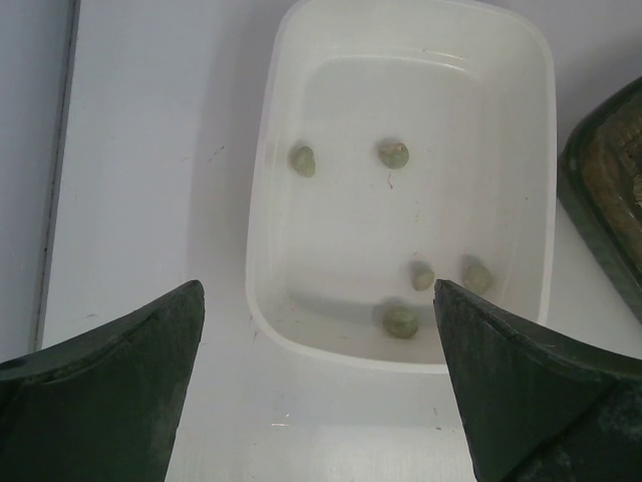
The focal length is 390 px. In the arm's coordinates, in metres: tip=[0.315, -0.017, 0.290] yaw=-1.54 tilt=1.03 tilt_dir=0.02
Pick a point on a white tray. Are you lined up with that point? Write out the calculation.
White tray: pixel (448, 79)
Where the gripper would land if lowered straight down: (317, 297)
Gap right in the picture ~ 0.155 m
Gap up in the picture ~ 0.251 m
Picture right, in the arm's axes = (cos(yaw), sin(yaw)) = (cos(-1.54), sin(-1.54)) = (0.031, -1.000)
Picture up, in the arm's axes = (-sin(yaw), cos(yaw)) = (1.000, 0.031)
Move = gap right * picture right + gap up * picture up = 0.155 * (0.031, -1.000) + 0.251 * (1.000, 0.031) = (0.256, -0.147) m
Target = tip + move = (0.315, -0.017) + (0.256, -0.147) = (0.571, -0.164) m
Length of the move = sqrt(0.256**2 + (-0.147)**2) = 0.295 m
Lined up (within 0.02 m)? 0.295 >= 0.02, so no
